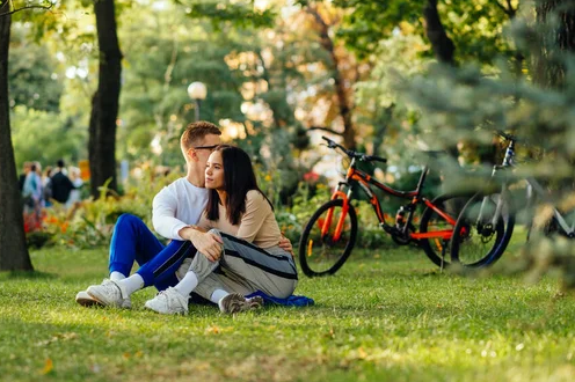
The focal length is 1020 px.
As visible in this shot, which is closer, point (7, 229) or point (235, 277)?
point (235, 277)

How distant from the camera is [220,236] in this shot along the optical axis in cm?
705

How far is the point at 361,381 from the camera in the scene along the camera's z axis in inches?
174

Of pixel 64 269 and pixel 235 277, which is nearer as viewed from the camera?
pixel 235 277

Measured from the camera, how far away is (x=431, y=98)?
402 centimetres

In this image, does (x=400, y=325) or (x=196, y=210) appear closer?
(x=400, y=325)

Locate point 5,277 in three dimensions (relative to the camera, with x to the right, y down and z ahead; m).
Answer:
(-3.20, 0.98, 11.44)

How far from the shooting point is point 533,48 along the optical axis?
4.55m

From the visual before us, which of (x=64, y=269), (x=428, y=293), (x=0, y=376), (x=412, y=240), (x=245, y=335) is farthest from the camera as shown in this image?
(x=64, y=269)

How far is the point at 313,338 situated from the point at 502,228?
14.9 feet

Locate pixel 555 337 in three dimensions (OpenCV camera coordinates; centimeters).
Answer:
(145, 79, 552)

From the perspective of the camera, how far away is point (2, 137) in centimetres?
1161

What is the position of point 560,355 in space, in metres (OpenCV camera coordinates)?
(1.31, 0.80, 4.92)

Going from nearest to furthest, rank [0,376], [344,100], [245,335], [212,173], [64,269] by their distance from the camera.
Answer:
[0,376], [245,335], [212,173], [64,269], [344,100]

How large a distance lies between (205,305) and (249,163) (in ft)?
3.71

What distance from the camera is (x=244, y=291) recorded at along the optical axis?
738 cm

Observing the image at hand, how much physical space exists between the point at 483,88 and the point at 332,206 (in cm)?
678

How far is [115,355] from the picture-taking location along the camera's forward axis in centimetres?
515

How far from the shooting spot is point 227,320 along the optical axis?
6.57 m

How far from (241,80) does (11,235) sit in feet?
122

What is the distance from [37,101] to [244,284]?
4909 cm

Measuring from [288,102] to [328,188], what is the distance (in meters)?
29.1

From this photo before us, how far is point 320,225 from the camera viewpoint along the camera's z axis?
37.5 ft
